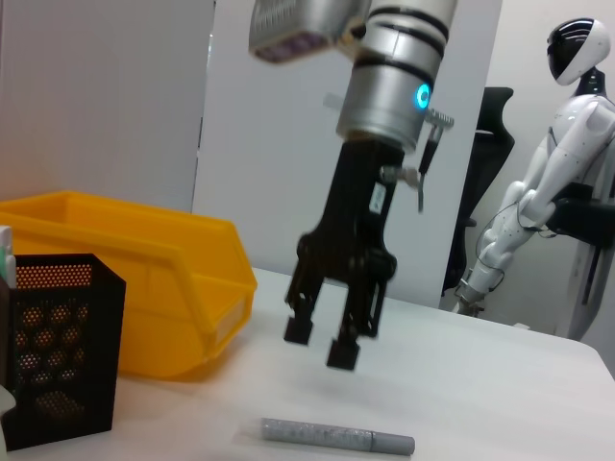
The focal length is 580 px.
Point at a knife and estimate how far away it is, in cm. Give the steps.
Position in the image: (337, 438)
Opposite edges: (261, 428), (414, 446)
Size in the image = √((414 − 261)² + (446 − 428)²) = 154 px
Real size ≈ 11.5 cm
Depth = focal length × real size ÷ size in the image = 580 × 11.5 ÷ 154 = 43.3 cm
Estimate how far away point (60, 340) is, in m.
0.374
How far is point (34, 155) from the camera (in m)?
0.566
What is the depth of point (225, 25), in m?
0.861
